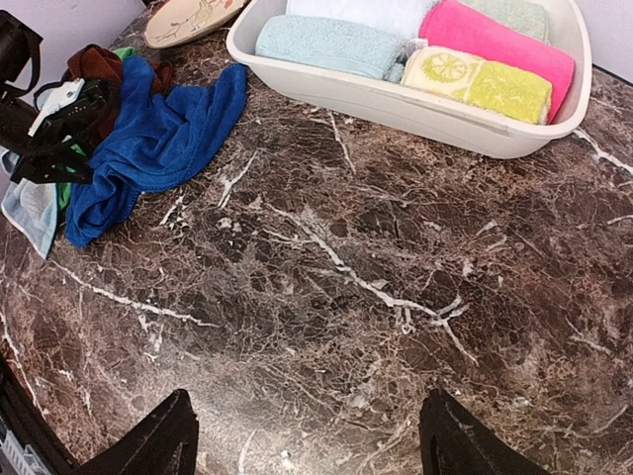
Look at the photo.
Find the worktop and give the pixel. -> 346,298
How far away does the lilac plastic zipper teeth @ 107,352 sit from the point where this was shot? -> This photo doesn't show any lilac plastic zipper teeth.
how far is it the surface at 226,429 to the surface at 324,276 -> about 16.0 cm
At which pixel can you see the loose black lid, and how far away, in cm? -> There isn't a loose black lid in this view.
